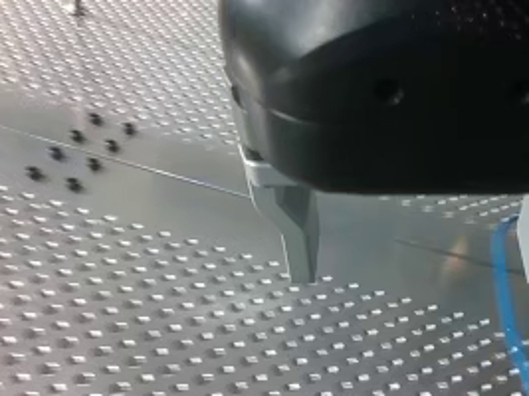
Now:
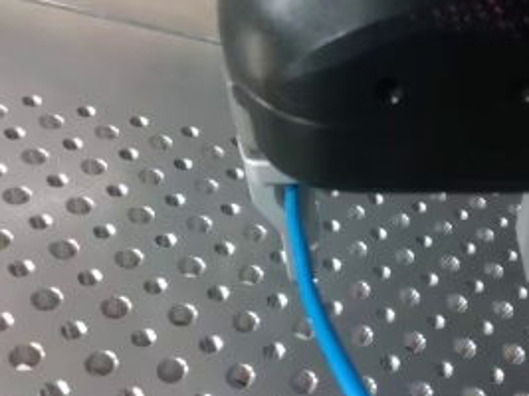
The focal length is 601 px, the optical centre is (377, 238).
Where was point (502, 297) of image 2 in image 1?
out of view
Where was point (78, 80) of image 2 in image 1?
[319, 259]
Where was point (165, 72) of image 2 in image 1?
[364, 255]
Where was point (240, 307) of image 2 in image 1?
out of view
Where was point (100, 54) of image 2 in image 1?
[330, 243]
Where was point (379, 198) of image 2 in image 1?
[485, 342]
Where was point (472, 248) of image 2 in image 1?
out of view
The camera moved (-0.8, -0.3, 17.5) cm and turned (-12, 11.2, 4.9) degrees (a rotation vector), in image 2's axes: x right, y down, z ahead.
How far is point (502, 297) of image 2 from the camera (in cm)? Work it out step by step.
Match in image 1: out of view, so can't triangulate
Depth ~ 24.4 cm
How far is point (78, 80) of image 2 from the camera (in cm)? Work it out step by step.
Match in image 1: (319, 259)
Lens distortion: small
With the camera's turn undone = (319, 259) rotated by (12, -11.2, -4.9) degrees = (191, 141)
Shift in x = 191 - 78 = 113 px
Pixels from centre = 191 - 377 = -186 px
Depth = (focal length * move right - pixels from centre * move ahead) / shift = (601 * (-0.8) - (-186) * 17.5) / 113 = (-480.8 - (-3255)) / 113 = 2774.2 / 113 = 24.6 cm
